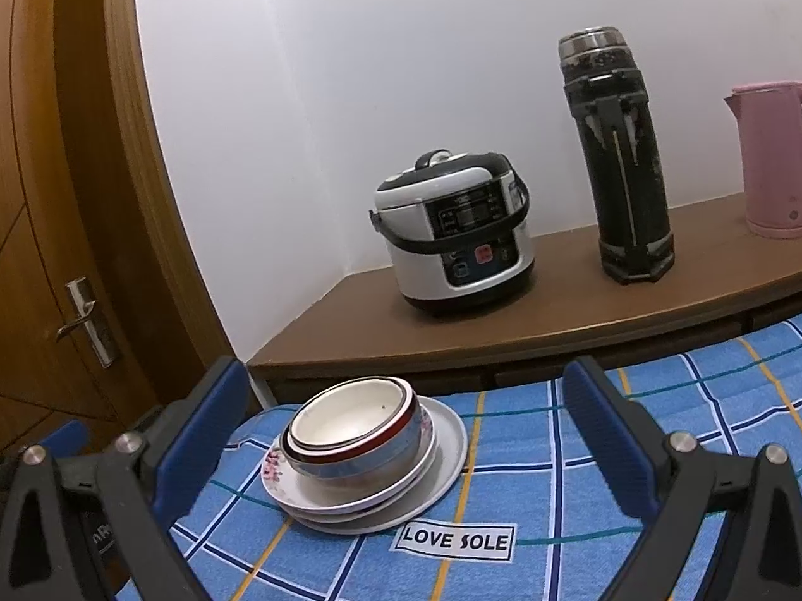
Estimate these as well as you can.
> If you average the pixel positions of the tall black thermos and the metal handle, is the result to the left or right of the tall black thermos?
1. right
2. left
2.
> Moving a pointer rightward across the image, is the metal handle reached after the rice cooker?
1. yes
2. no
2.
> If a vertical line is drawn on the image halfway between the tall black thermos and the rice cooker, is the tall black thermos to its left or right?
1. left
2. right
2.
